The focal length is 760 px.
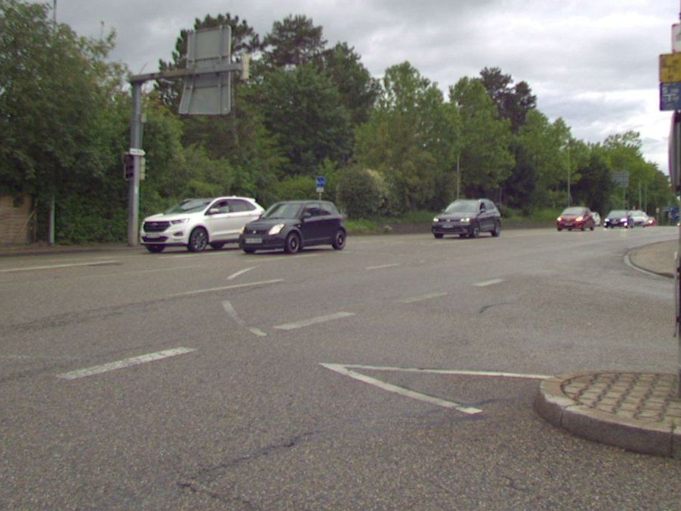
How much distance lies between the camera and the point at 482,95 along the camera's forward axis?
61.5 m

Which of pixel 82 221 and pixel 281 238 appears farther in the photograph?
pixel 82 221

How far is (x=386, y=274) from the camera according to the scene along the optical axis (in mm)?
14954

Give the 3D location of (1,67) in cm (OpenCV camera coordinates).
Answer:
(-1118, -605, 2501)

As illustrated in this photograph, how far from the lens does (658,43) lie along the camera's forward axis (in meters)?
5.05

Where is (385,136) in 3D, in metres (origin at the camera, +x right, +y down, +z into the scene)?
(2.91, -7.45, 48.55)

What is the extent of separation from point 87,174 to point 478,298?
66.3 ft

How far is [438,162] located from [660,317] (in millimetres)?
44430

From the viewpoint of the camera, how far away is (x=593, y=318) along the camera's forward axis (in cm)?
985

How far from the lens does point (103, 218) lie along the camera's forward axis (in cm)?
2901

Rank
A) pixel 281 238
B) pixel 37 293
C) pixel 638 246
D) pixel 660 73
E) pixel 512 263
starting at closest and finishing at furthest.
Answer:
pixel 660 73 < pixel 37 293 < pixel 512 263 < pixel 281 238 < pixel 638 246

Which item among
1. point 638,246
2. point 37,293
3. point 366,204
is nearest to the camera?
point 37,293

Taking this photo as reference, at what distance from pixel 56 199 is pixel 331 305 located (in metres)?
19.6

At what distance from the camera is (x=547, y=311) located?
34.1 ft

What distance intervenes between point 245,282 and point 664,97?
9.12 meters

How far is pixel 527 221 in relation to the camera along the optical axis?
68350mm

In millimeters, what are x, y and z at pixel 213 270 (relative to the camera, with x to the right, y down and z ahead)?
(-2513, 277, 15215)

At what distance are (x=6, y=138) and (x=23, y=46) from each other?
3381 millimetres

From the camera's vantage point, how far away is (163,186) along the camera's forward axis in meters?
38.5

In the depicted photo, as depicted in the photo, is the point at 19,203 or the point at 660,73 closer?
the point at 660,73

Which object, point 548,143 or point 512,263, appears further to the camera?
point 548,143

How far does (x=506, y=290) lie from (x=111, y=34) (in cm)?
2666

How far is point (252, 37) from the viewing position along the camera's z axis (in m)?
49.4
